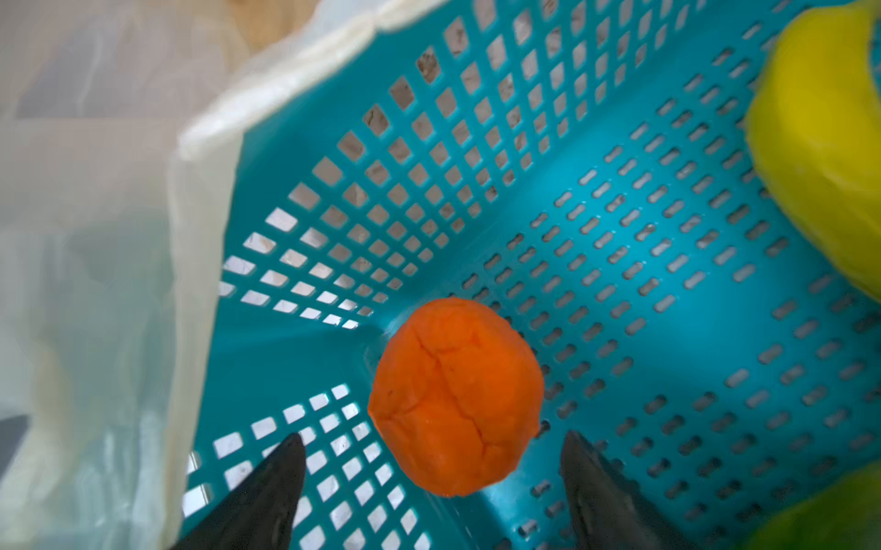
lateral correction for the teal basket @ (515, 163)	Right.
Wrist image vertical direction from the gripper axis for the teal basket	Up.
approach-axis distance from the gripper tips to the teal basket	8.5 centimeters.
